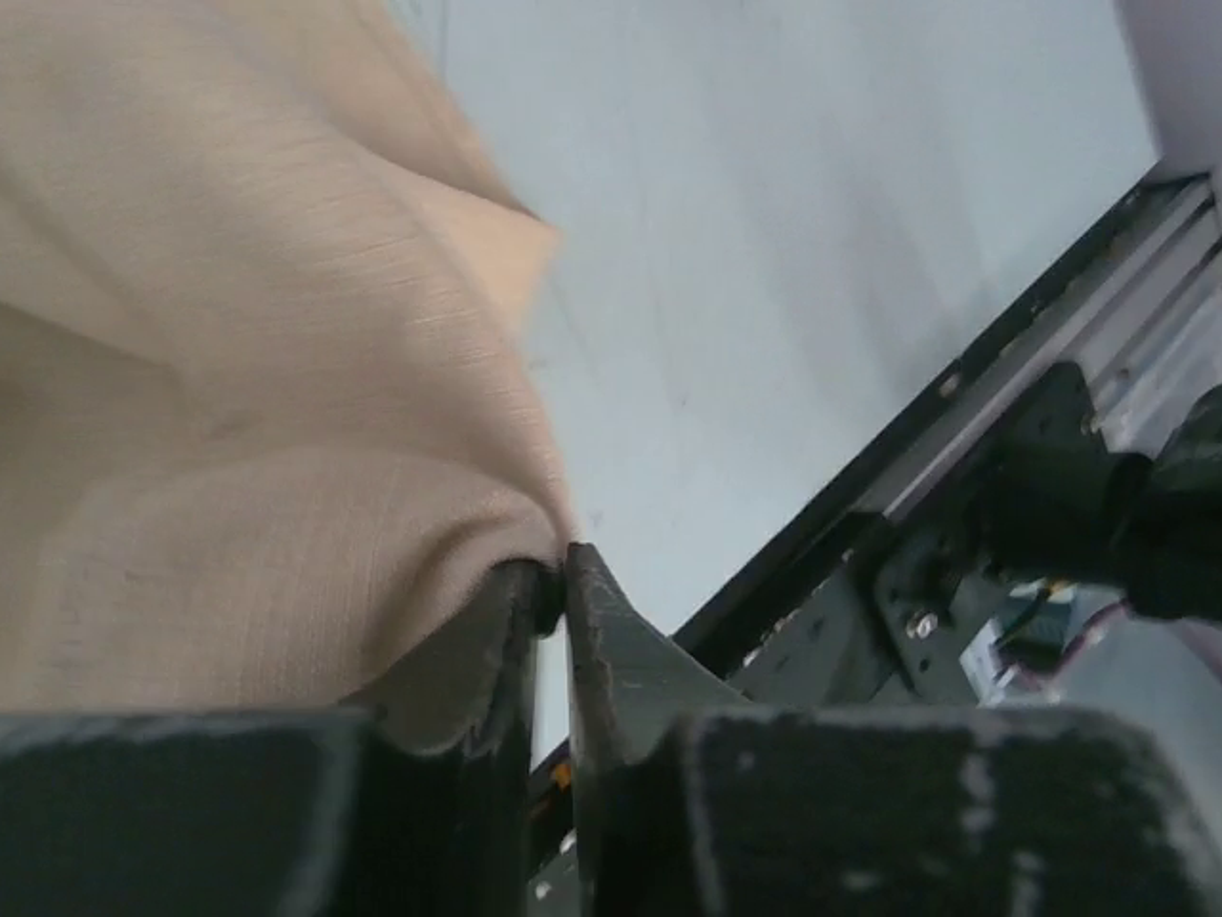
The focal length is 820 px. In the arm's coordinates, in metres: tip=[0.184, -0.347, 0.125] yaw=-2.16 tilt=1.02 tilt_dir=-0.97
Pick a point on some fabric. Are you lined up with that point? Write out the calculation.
Fabric: pixel (176, 256)
Going straight down, the gripper lands at: (355, 532)
Error right in the picture: about -0.056 m
Error up in the picture: about 0.062 m
Picture right, in the arm's axes = (cos(yaw), sin(yaw)) = (cos(-2.16), sin(-2.16)) = (-0.556, -0.831)
Picture up, in the arm's axes = (-sin(yaw), cos(yaw)) = (0.831, -0.556)
Move = error right * picture right + error up * picture up = -0.056 * (-0.556, -0.831) + 0.062 * (0.831, -0.556) = (0.083, 0.012) m
New position = tip + move = (0.184, -0.347) + (0.083, 0.012) = (0.267, -0.335) m
Distance to move = sqrt(0.083^2 + 0.012^2) = 0.084 m
Lined up (within 0.02 m)? 0.084 >= 0.02, so no
